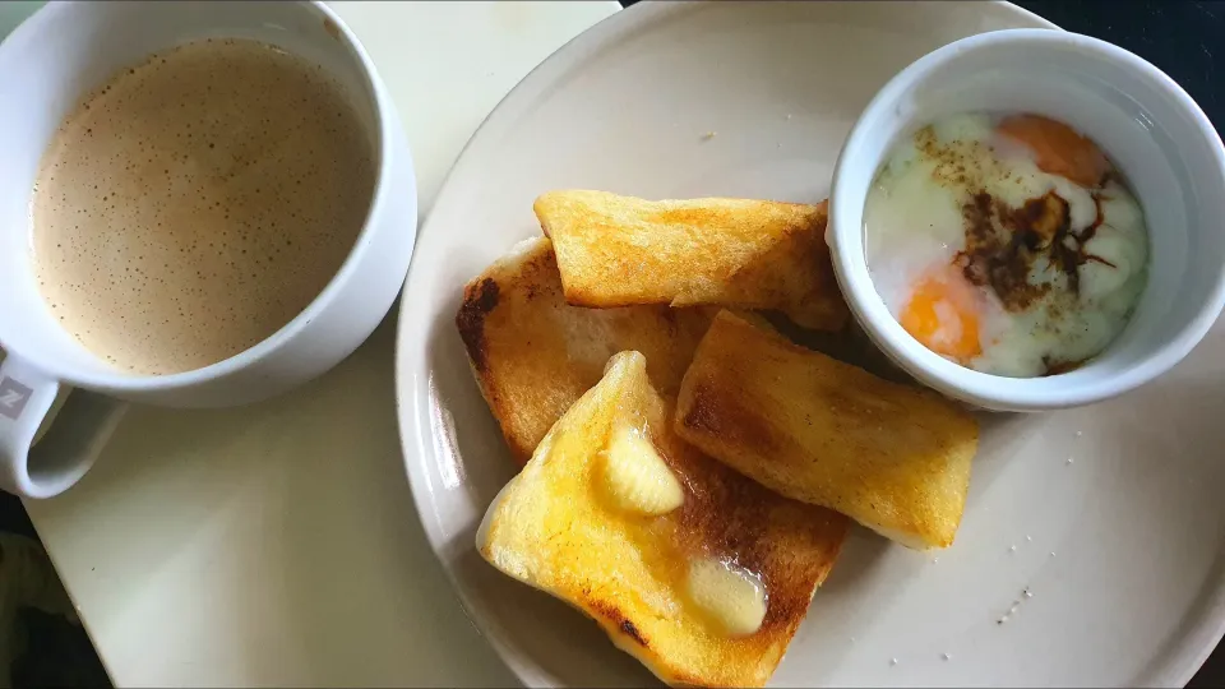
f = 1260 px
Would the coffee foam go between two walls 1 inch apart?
no

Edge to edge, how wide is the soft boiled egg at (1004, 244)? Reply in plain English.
2.8 inches wide.

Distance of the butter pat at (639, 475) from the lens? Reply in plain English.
12.6 inches.

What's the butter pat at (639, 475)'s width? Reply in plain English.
About 0.6 inches across.

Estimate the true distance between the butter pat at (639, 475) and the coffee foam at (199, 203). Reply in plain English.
Close to 5.4 inches.

